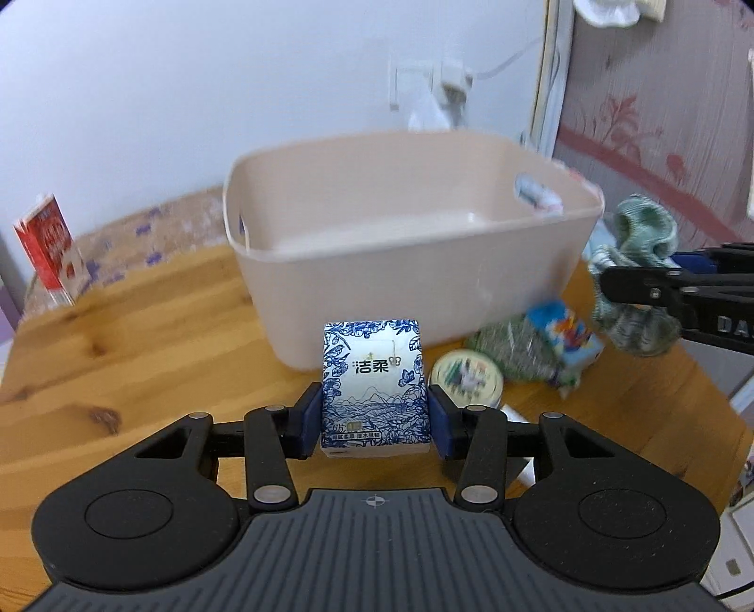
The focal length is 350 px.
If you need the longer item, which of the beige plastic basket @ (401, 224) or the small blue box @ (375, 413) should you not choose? the small blue box
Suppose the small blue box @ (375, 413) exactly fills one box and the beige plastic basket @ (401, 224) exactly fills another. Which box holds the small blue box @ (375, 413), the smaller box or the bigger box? the smaller box
